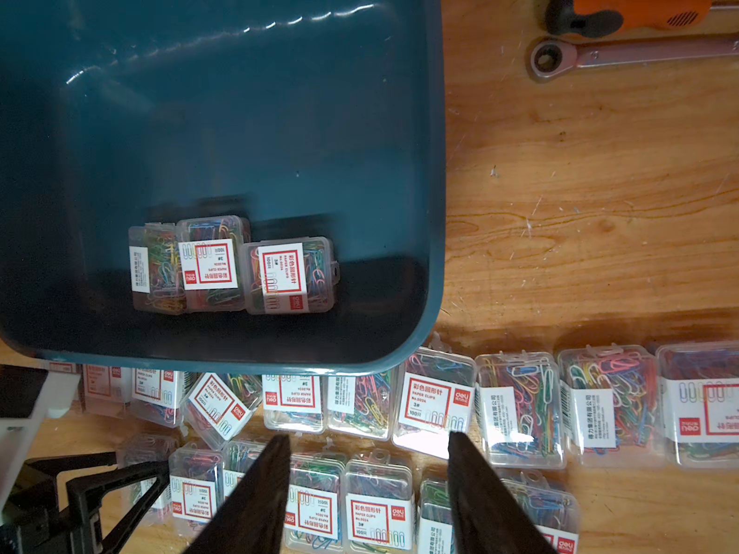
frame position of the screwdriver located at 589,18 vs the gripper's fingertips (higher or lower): higher
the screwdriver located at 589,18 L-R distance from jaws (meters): 0.127 to the right
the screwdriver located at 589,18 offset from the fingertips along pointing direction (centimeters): 16.5
